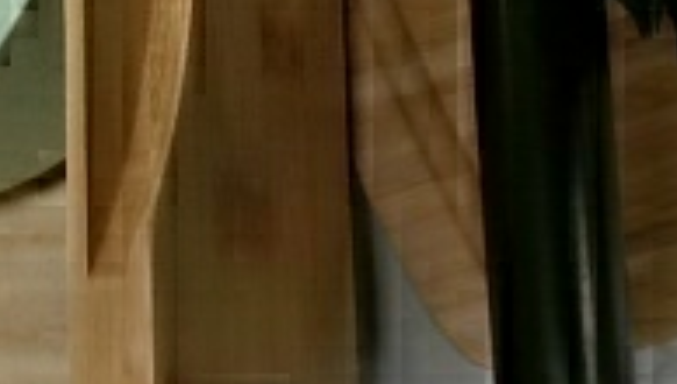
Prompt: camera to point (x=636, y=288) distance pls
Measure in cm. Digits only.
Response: 23.2

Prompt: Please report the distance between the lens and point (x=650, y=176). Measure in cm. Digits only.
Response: 23.2

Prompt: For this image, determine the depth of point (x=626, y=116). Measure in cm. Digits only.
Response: 23.6

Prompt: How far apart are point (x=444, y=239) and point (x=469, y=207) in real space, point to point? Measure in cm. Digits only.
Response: 0.9

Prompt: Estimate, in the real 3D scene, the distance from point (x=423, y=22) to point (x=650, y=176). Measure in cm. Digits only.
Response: 6.3

